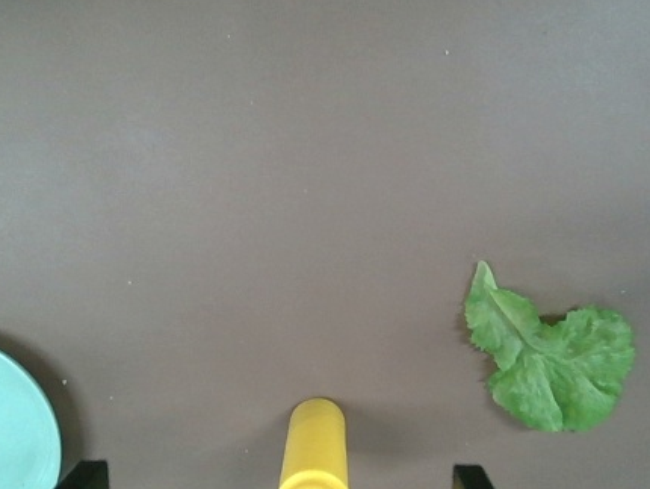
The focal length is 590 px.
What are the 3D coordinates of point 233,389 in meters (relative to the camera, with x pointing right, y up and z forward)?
(-0.079, -0.125, 0.499)

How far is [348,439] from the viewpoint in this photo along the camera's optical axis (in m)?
0.50

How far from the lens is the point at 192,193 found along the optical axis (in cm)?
48.1

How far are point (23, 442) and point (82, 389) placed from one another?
69 mm

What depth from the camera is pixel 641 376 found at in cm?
49.7

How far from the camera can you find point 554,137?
47.4 centimetres

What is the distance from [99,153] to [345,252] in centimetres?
21.6

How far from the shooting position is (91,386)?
500mm

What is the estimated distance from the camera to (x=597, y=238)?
484mm

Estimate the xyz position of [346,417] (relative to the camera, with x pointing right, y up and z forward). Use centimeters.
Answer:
(1.9, -14.9, 50.2)

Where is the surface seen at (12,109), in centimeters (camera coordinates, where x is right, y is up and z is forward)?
(-25.3, 10.9, 47.4)

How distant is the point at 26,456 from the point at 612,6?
613 mm

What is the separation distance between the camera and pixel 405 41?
46.6 cm

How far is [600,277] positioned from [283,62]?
316 mm

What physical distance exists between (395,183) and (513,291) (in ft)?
0.44

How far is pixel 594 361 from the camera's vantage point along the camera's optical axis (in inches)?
19.00

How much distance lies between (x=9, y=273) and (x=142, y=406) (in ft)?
0.52

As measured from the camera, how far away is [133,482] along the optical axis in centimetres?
51.0
